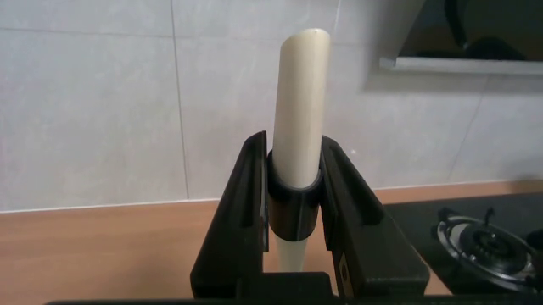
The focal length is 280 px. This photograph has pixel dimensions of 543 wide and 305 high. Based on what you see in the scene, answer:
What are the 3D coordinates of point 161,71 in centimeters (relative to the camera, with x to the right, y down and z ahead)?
(-23.9, -18.4, 59.3)

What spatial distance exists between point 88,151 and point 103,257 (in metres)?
0.270

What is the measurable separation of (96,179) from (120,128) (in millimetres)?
161

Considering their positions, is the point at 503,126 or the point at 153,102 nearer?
the point at 153,102

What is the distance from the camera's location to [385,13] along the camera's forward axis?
0.620m

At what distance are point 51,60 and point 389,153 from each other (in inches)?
33.99

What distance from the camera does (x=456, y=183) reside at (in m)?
0.915

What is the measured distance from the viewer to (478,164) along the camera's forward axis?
86.3cm

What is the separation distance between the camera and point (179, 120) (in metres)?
0.656

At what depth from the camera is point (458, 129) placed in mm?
798

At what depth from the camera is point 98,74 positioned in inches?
22.42

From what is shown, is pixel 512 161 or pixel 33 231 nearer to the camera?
pixel 33 231

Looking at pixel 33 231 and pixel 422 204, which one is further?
pixel 422 204

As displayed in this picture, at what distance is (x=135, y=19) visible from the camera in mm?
535

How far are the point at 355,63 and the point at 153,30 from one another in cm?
45.6

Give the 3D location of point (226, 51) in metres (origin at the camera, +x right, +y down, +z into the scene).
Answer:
(-0.097, -0.231, 0.602)

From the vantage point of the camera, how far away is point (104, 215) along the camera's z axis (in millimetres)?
613

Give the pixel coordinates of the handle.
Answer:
(299, 102)
